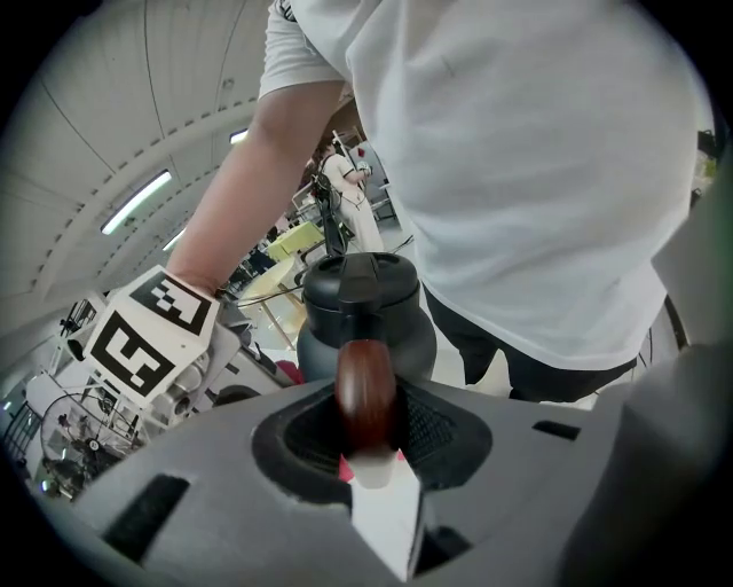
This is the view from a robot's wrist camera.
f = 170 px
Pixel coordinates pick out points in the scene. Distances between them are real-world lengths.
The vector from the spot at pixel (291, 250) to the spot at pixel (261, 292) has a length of 1352 mm.
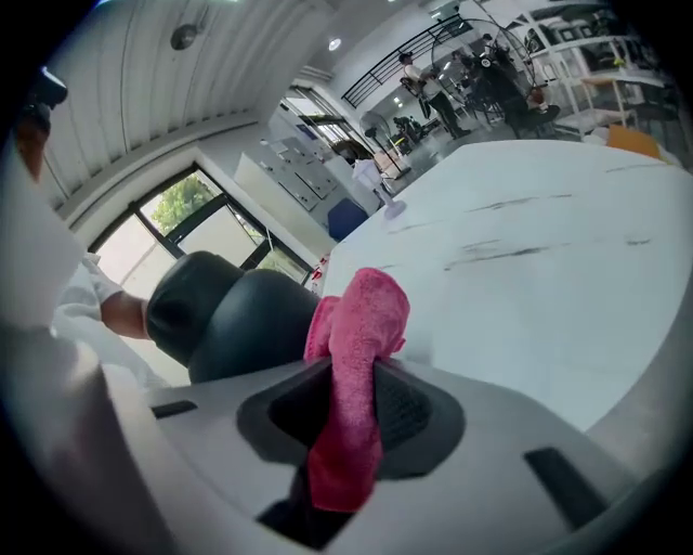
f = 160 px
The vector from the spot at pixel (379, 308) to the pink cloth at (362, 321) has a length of 15 mm.
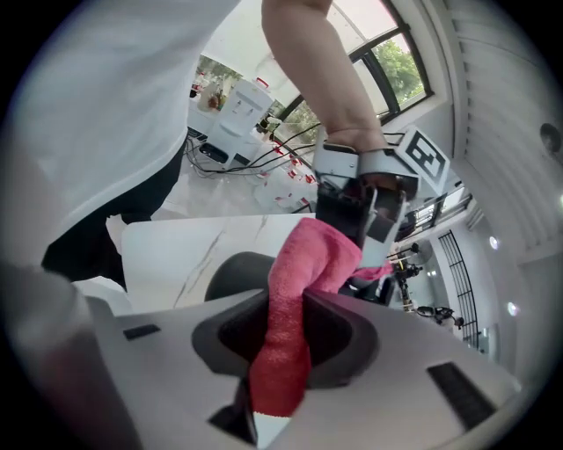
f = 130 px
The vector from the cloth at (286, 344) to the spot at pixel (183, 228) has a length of 241 mm.
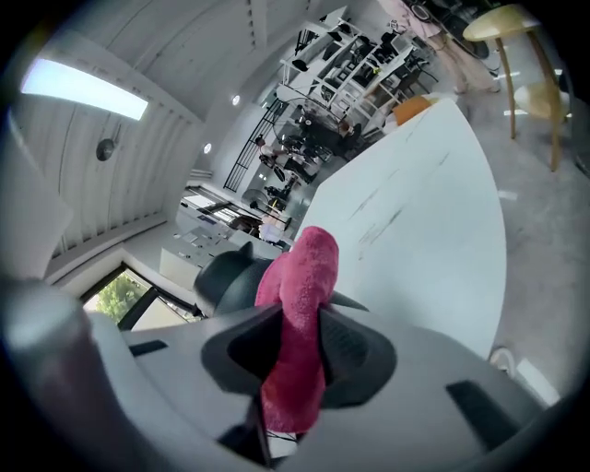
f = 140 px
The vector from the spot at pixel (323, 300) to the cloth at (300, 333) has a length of 27 mm.
